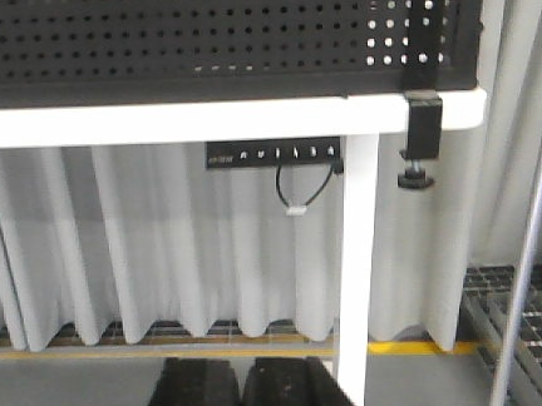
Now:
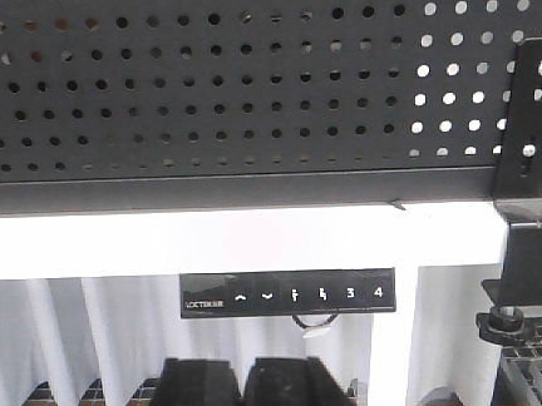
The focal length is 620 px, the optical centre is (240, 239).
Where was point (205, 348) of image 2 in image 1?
[209, 291]
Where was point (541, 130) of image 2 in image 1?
[429, 45]
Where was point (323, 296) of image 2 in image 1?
[296, 154]
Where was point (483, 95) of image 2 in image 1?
[393, 22]
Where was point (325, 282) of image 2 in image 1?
[297, 145]
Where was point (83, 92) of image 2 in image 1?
[144, 21]
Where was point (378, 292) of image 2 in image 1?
[331, 152]
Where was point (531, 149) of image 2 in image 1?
[424, 57]
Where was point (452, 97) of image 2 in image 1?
[373, 23]
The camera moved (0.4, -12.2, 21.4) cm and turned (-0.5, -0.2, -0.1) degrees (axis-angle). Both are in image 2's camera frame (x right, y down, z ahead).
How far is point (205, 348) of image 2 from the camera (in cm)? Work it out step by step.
Match in image 1: (209, 291)
Lens distortion: small
Corrected for the turn = (209, 291) rotated by (0.5, 0.2, 0.1) degrees = (211, 285)
Parallax in y = 285 - 348 = -63 px
Pixels from centre = 285 - 239 = 46 px
Depth = (focal length · move down - pixels from centre · move ahead) / parallax = (620 · (-12.2) - 46 · 21.4) / (-63) = (-7564 - 984.4) / (-63) = -8548.4 / (-63) = 135.7 cm
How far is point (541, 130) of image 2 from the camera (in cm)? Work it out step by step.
Match in image 1: (429, 45)
Lens distortion: small
Corrected for the turn = (429, 45) rotated by (0.5, 0.2, 0.1) degrees = (432, 39)
Parallax in x = 432 - 541 = -109 px
Pixels from centre = 432 - 240 = 192 px
Depth = (focal length · move right - pixels from centre · move ahead) / parallax = (620 · 0.4 - 192 · 21.4) / (-109) = (248 - 4108.8) / (-109) = -3860.8 / (-109) = 35.4 cm
